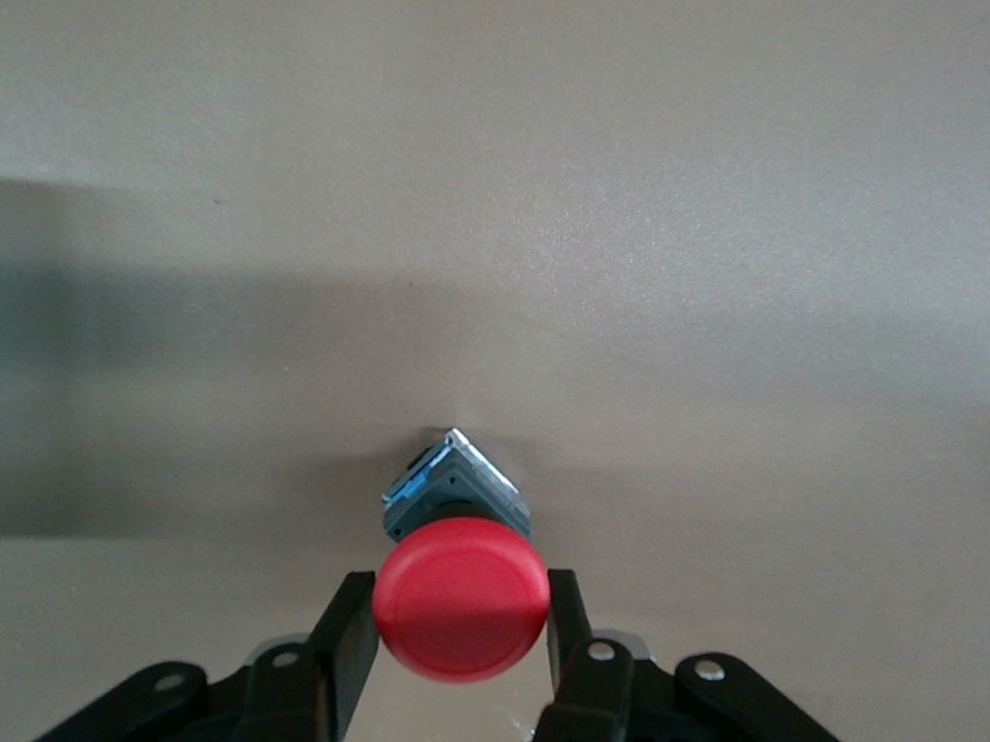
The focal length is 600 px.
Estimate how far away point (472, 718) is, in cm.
21.6
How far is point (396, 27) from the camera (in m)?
0.18
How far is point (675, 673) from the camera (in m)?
0.11
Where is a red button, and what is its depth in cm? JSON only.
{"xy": [461, 588], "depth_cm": 12.9}
